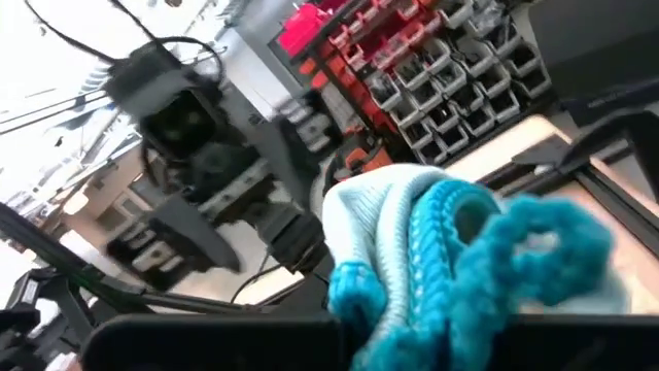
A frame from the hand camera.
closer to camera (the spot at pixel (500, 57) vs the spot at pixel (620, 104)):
The spot at pixel (620, 104).
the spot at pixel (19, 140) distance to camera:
3.48 m.
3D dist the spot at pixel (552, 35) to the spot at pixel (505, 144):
1.28 m.
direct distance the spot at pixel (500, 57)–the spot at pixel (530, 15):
0.32 m.
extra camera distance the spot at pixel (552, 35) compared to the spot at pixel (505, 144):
0.91 m.
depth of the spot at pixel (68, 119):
3.92 m.
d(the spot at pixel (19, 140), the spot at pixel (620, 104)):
4.98 m.
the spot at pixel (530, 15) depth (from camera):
1.43 m.
